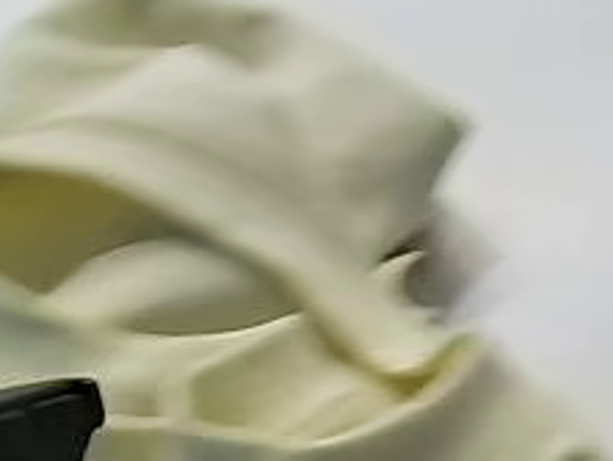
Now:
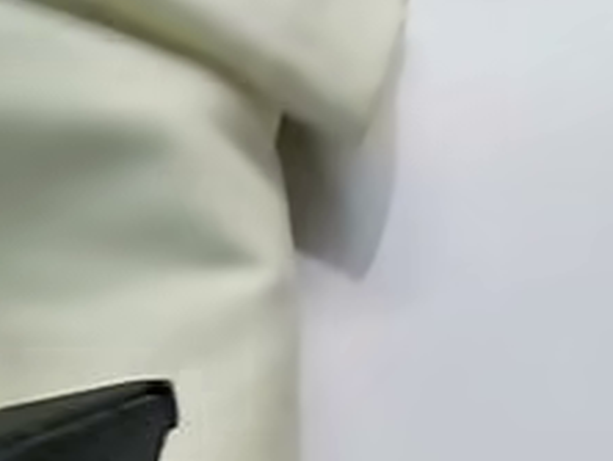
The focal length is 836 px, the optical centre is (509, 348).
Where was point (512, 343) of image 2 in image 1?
out of view
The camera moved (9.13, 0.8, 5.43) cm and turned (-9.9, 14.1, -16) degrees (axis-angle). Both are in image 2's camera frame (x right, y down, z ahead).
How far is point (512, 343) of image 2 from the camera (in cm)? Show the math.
Same point in image 1: out of view, so can't triangulate
Depth by eye: about 19.5 cm
